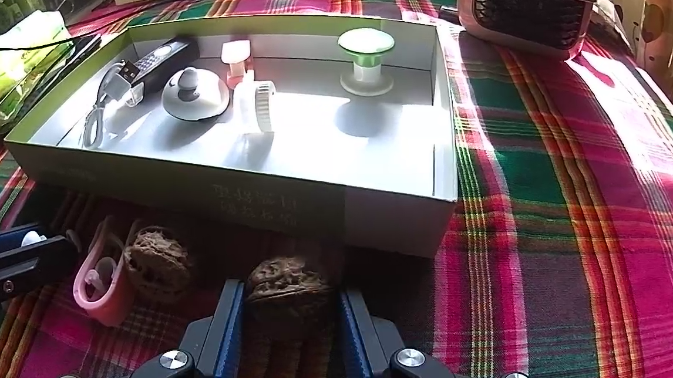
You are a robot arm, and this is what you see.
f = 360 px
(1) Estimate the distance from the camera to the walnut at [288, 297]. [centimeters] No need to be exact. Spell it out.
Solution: Eleven centimetres
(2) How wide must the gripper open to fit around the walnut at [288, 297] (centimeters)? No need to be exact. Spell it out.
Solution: Three centimetres
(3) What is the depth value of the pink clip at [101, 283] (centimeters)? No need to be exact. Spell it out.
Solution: Thirteen centimetres
